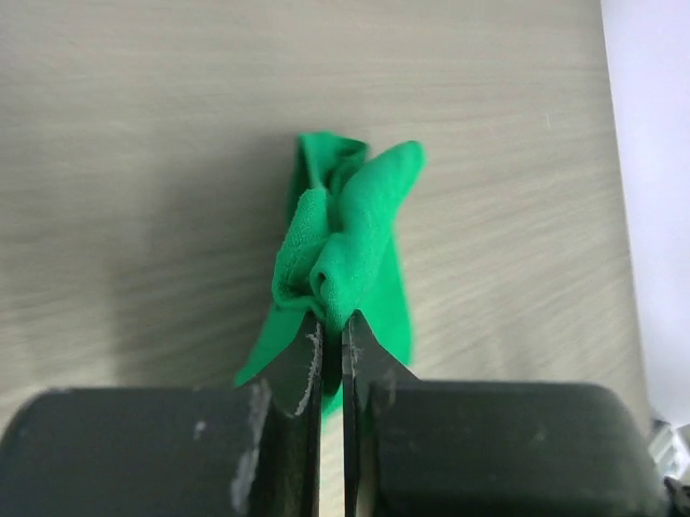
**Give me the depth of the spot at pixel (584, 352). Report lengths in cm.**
about 54.9cm

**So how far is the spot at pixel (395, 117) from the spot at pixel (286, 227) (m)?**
about 0.148m

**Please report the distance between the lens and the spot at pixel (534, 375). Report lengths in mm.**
about 484mm

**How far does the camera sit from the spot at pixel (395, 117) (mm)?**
about 369mm

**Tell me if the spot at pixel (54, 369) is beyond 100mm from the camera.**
yes

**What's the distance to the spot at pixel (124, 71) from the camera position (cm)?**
about 25.1cm

